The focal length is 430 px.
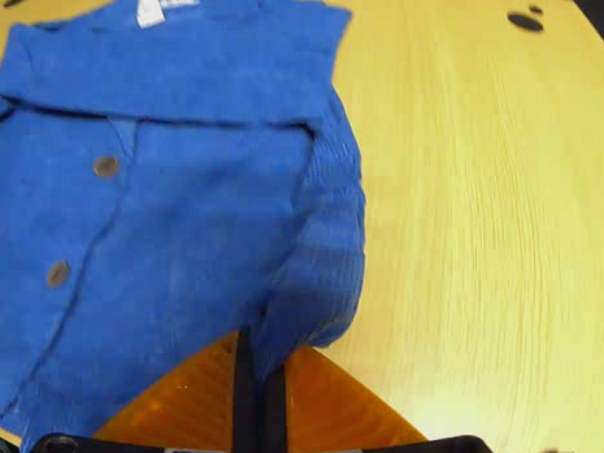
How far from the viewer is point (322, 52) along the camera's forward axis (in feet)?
1.259

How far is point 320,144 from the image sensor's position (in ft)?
1.035

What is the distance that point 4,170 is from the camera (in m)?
0.309

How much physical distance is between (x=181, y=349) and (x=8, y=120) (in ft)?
1.061

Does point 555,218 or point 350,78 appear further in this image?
point 350,78

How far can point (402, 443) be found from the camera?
85 millimetres

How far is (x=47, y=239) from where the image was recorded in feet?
0.904

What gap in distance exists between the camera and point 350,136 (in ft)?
1.055

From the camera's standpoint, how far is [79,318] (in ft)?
0.805

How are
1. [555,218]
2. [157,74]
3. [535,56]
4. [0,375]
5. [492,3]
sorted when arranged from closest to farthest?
[0,375], [555,218], [157,74], [535,56], [492,3]

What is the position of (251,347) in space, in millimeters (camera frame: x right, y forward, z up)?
(-17, 140, -48)

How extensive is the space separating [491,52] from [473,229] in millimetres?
270

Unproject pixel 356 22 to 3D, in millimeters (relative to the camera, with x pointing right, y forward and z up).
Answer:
(72, 437, 270)

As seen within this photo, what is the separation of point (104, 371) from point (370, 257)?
0.648 feet

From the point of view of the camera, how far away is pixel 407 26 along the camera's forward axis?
43.4cm

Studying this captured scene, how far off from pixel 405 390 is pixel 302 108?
0.254 m

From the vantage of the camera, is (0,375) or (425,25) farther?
(425,25)

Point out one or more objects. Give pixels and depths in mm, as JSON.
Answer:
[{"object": "jacket", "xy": [144, 179], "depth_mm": 309}, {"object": "table", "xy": [521, 192], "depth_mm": 317}]
